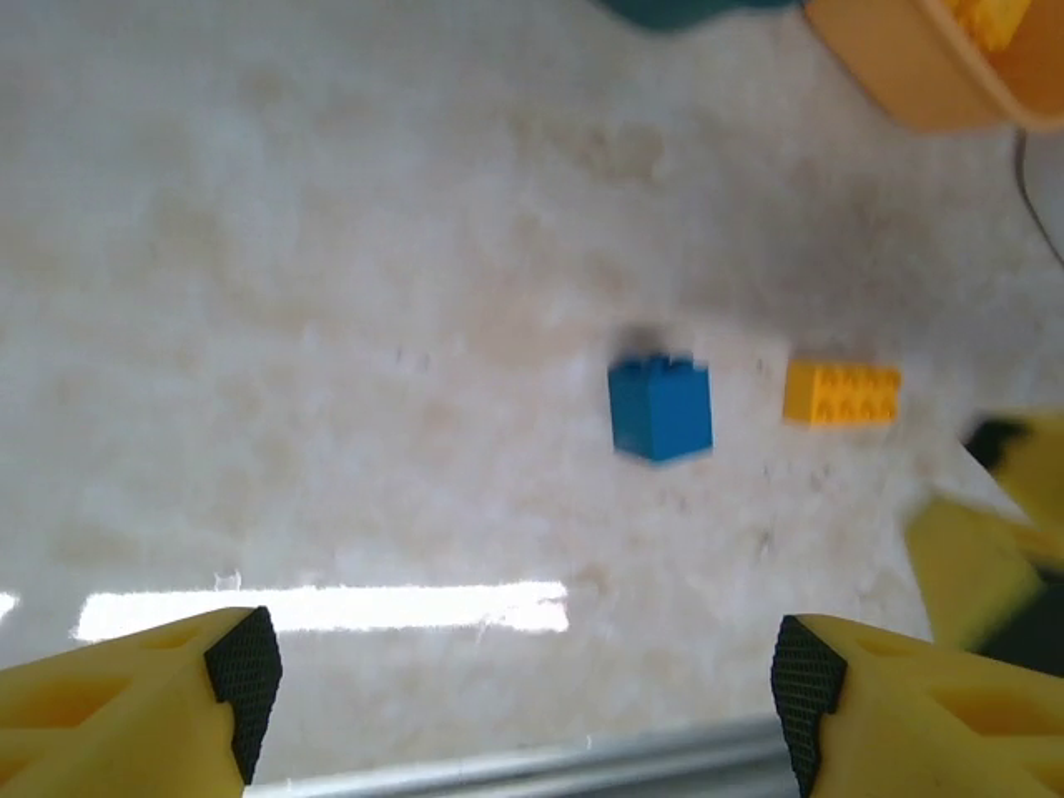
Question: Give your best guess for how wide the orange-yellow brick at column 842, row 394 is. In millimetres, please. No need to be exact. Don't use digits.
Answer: thirty-three millimetres

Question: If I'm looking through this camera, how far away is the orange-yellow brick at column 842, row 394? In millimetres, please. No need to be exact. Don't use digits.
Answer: three hundred thirty-four millimetres

